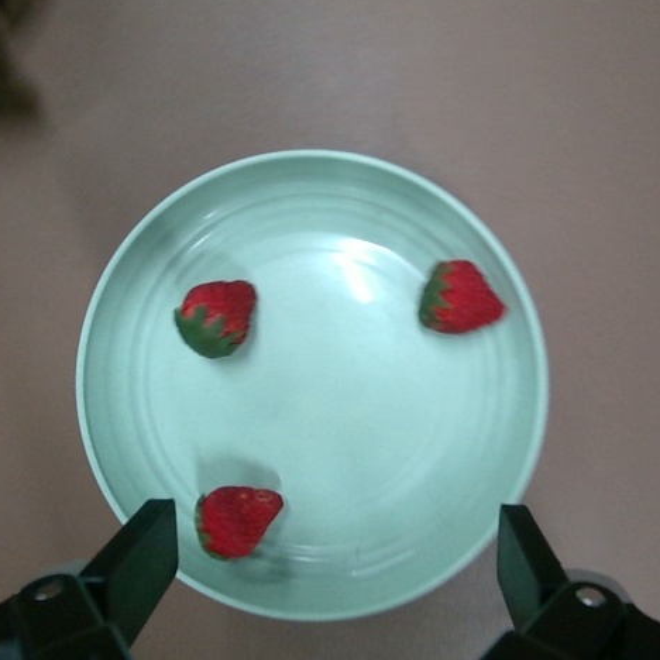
- width of the red strawberry @ <460, 303>: 32 millimeters.
